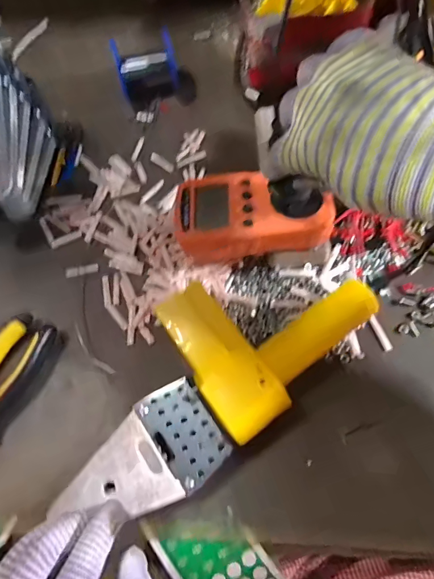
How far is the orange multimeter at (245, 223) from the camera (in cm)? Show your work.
Opposite edges: (173, 224), (335, 204)
Physical span ≈ 13.6 cm
Span in pixels = √((335 − 173)² + (224 − 204)²) = 163 px
Focal length ≈ 380 px
Depth = focal length × physical span / span in pixels = 380 × 13.6 / 163 = 31.7 cm
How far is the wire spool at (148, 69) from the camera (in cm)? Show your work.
Opposite edges: (113, 39), (136, 111)
Physical span ≈ 8.8 cm
Span in pixels = √((136 − 113)² + (111 − 39)²) = 76 px
Depth = focal length × physical span / span in pixels = 380 × 8.8 / 76 = 44.0 cm
